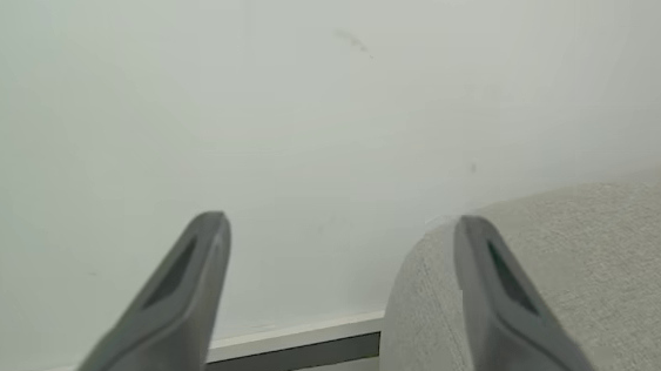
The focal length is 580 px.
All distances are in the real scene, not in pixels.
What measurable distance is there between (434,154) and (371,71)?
0.418ft

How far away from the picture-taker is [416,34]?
61.4 cm

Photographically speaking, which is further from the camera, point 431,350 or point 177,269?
point 431,350

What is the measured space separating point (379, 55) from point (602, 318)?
39.3cm

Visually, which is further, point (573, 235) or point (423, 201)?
point (423, 201)

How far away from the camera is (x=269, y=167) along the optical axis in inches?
26.13

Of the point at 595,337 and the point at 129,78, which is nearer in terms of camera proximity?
the point at 595,337

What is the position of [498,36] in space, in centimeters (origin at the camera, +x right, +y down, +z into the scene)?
(18.4, -16.2, 62.2)

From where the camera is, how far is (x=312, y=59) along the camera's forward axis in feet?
2.025

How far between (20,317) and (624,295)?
0.692 meters

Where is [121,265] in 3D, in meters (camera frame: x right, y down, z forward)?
(-0.253, 0.098, 0.701)

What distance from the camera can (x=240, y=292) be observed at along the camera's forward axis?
2.398 feet

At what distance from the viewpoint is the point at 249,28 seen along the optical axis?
59.9 centimetres

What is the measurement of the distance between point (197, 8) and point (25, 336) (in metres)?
0.471

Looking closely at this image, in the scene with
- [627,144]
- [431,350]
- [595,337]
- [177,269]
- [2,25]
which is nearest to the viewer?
[177,269]

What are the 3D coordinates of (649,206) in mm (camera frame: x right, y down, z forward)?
(221, 14, 386)

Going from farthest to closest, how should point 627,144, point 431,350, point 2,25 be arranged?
point 627,144
point 2,25
point 431,350

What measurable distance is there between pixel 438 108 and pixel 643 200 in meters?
0.291

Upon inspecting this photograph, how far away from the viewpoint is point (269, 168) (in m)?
0.665

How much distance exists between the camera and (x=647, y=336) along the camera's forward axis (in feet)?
0.934

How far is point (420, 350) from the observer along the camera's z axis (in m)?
0.374

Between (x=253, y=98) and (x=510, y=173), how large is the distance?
32.1 cm

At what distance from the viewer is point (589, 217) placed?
39.1 centimetres
